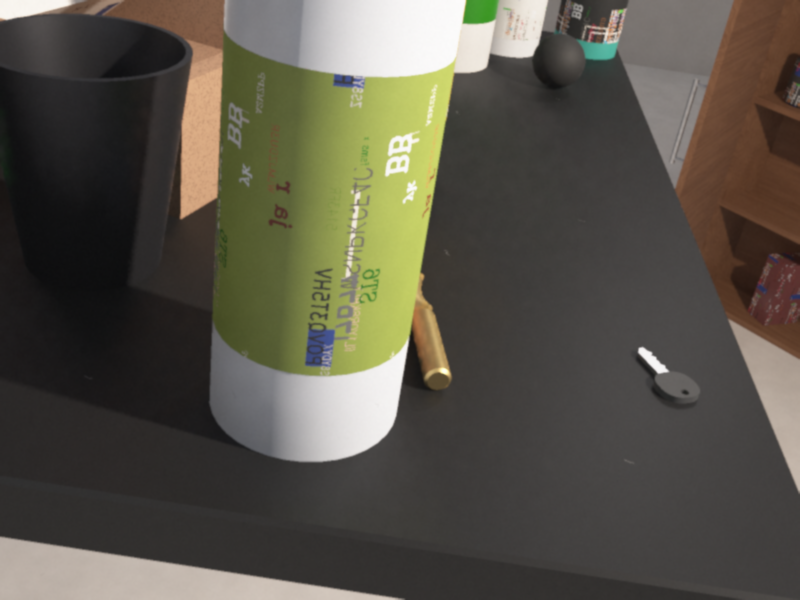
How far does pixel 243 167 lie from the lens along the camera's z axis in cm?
30.7

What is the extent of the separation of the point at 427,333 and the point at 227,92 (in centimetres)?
15.9

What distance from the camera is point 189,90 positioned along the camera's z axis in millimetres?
475

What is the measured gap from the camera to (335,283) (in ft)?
1.044

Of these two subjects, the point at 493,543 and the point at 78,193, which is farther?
the point at 78,193

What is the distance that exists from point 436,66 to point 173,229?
242mm

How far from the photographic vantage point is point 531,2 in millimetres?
821

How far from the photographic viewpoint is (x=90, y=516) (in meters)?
0.335

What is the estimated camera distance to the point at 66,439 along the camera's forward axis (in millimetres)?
351

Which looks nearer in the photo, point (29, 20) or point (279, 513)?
point (279, 513)

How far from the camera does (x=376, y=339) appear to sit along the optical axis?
1.114 ft

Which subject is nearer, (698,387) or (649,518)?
(649,518)

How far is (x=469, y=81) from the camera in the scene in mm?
769

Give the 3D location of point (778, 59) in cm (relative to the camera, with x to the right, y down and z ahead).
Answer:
(79.2, -50.3, 199.8)

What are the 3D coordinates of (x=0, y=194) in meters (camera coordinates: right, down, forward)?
(-0.211, -0.056, 0.503)

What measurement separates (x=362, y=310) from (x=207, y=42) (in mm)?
486

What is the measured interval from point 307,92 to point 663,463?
211 millimetres
